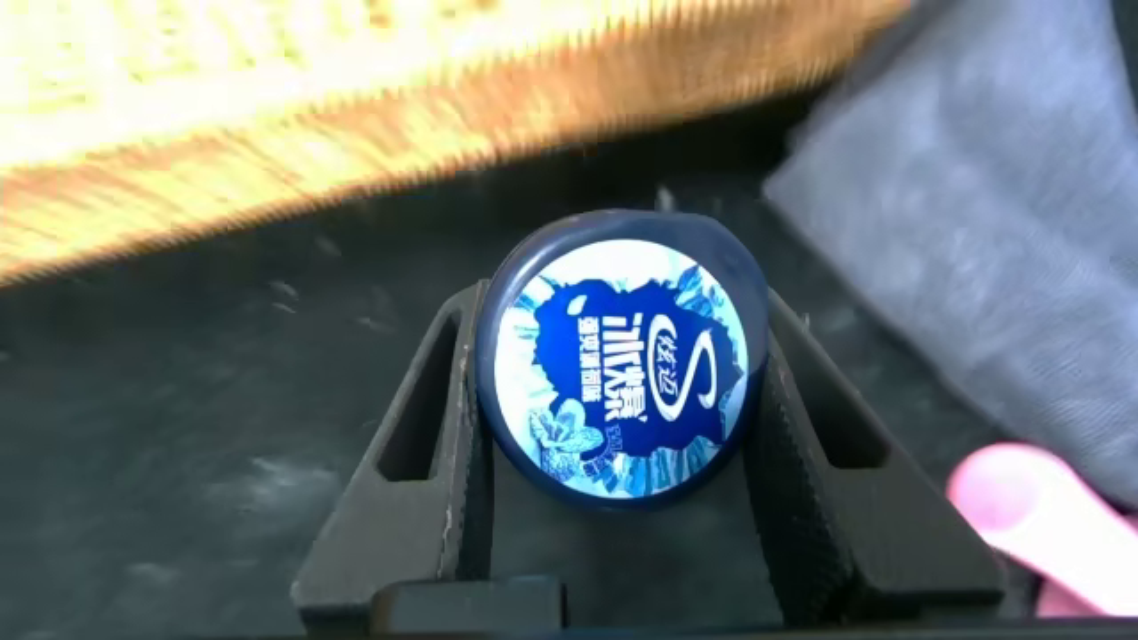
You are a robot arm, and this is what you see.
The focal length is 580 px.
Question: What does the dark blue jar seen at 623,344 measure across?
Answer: Around 0.046m, I'd say.

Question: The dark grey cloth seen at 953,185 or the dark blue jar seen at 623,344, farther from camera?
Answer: It would be the dark grey cloth.

